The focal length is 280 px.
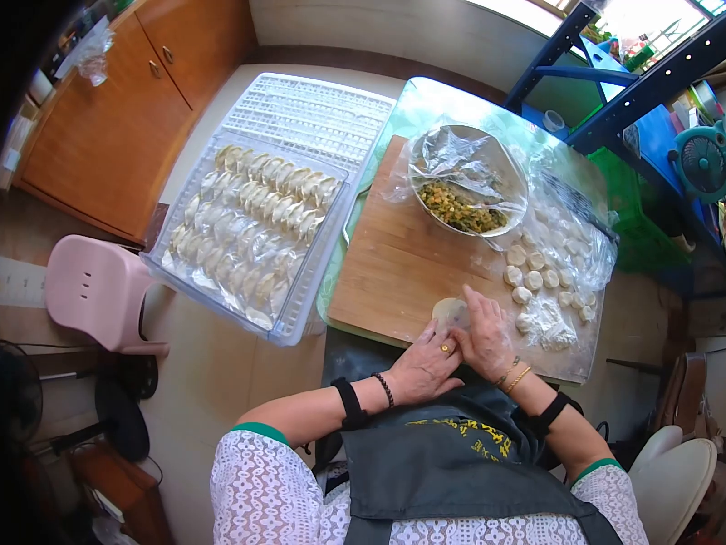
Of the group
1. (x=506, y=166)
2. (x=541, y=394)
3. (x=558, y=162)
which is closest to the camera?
(x=541, y=394)

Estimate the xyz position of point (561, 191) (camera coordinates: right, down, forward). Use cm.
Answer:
(44.1, -19.3, 49.3)

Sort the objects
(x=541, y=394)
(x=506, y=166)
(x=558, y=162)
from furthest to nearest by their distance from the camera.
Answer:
1. (x=558, y=162)
2. (x=506, y=166)
3. (x=541, y=394)

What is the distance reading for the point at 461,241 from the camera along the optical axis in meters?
0.452

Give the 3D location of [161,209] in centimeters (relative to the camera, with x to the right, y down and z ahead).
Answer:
(-87.0, -27.1, 93.5)

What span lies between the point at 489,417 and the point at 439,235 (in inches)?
12.73

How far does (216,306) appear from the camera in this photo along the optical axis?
0.474 metres

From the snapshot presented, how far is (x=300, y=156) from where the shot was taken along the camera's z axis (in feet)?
1.946

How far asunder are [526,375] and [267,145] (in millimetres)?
700

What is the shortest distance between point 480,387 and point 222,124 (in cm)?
87.4

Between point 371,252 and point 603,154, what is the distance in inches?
41.88

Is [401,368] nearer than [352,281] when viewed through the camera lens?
Yes

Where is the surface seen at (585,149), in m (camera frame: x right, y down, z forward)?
(0.568, -0.342, 0.504)

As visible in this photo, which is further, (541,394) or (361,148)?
(361,148)

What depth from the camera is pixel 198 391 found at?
0.876 meters

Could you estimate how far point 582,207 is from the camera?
0.483m

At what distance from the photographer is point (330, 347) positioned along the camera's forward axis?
47.9 centimetres

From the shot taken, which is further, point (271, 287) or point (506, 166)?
point (271, 287)

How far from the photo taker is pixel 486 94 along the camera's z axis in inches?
41.21

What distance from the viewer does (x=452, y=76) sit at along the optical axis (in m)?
1.115

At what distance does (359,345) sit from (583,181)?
0.658m

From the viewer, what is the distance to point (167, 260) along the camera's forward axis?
0.530 metres

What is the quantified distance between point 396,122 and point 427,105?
9.3 centimetres
